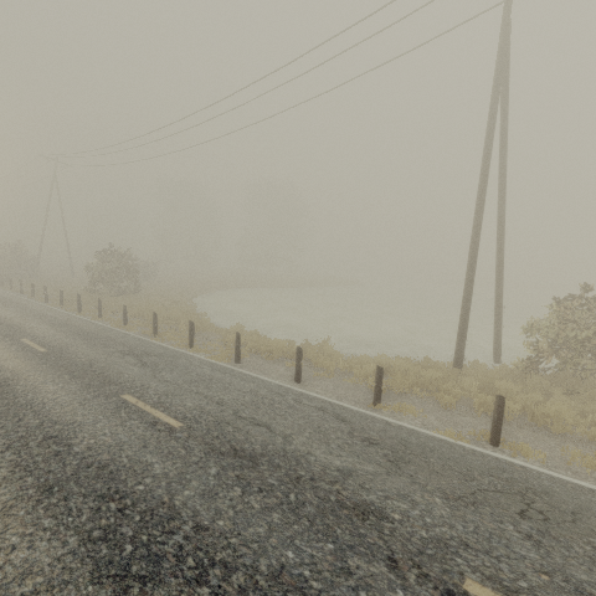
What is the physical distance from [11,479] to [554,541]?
728 cm

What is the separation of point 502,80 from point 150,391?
44.4ft

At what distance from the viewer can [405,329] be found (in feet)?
76.3

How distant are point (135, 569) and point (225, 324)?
17.2 meters

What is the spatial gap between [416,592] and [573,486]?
396cm

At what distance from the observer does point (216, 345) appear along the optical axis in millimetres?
14927

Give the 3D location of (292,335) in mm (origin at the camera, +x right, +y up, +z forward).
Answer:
(-311, -1902, 19199)

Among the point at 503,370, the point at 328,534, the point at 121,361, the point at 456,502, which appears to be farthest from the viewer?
the point at 503,370

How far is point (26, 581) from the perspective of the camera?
12.4ft

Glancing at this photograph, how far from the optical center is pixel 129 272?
26.9m

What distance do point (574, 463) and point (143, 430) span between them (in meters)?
7.97

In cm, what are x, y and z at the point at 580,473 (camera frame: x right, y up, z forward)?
(494, -311, 707)

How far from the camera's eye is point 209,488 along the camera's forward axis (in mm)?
5429

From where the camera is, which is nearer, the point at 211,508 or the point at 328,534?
the point at 328,534

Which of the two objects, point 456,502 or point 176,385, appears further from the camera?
point 176,385

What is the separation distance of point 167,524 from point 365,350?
1289 cm

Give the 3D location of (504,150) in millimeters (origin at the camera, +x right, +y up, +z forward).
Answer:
(6543, 4626, 13259)

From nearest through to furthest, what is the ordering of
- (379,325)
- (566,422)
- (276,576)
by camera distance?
(276,576) < (566,422) < (379,325)

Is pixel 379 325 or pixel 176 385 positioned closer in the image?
pixel 176 385

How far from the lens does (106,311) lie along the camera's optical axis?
816 inches

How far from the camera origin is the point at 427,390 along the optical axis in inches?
441
